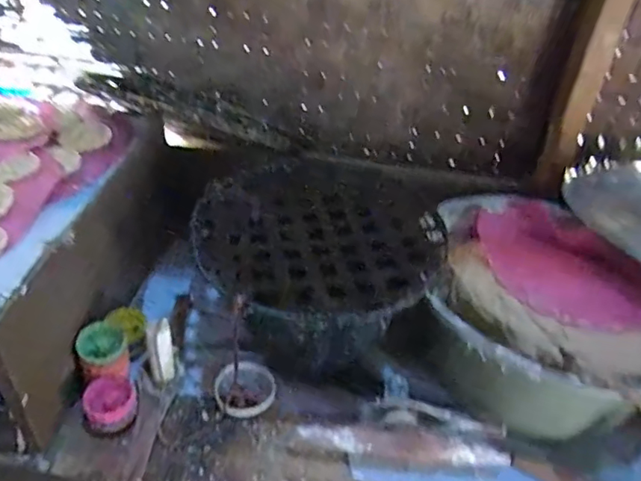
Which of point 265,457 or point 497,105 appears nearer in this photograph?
point 265,457

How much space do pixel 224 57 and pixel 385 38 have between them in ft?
1.06

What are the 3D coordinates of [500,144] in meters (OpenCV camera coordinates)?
(0.360, -0.192, 1.054)

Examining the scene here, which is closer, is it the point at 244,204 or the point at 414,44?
the point at 244,204

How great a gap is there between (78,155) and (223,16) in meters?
0.40

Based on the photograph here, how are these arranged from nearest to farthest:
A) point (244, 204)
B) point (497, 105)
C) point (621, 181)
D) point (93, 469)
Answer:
point (93, 469) → point (244, 204) → point (621, 181) → point (497, 105)

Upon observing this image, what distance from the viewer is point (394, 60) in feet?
3.28

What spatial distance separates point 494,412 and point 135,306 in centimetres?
60.1

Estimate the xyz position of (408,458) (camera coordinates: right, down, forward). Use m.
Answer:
(0.113, 0.281, 0.679)

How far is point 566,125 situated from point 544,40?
15.3 centimetres

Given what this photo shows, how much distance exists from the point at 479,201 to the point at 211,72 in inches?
23.43

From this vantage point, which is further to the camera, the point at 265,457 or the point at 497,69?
the point at 497,69

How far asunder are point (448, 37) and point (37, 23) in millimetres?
1297

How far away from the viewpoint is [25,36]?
1580 mm

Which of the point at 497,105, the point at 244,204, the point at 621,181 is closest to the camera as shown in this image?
the point at 244,204

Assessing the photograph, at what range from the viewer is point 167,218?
97.5 centimetres

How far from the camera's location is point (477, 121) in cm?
104.5

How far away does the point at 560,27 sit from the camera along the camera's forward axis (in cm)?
89.5

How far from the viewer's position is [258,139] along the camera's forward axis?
86.2 cm

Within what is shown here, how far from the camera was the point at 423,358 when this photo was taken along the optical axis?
2.711ft

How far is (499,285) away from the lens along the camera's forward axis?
0.82 m

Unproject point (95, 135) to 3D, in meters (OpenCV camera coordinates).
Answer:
(-0.370, -0.173, 0.865)

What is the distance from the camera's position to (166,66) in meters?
1.10
